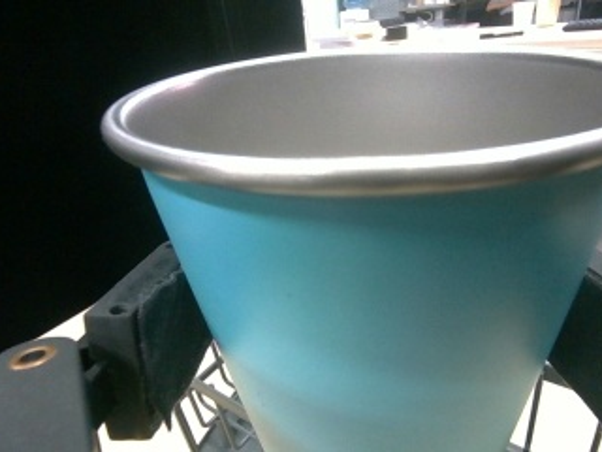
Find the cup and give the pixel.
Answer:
(386,255)

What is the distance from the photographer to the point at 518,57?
8.7 centimetres

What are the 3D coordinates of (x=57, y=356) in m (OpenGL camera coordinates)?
(-0.037, -0.020, -0.064)

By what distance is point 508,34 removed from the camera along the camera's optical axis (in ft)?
4.494

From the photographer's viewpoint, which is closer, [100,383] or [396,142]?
[100,383]

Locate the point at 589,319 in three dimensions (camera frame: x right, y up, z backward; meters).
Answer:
(0.054, -0.017, -0.072)

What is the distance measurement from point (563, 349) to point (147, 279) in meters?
0.084

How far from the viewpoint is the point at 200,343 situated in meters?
0.088

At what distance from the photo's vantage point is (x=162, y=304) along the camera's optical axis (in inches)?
2.93

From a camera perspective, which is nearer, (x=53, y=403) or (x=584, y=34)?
(x=53, y=403)

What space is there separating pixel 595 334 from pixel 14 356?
0.320ft

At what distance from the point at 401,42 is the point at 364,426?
1859 millimetres

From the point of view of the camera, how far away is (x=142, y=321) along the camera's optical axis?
69mm

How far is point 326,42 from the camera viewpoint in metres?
1.719

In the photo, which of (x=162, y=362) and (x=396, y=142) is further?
(x=396, y=142)

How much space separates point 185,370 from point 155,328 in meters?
0.015

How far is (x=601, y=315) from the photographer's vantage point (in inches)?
2.72

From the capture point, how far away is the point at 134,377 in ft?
0.229
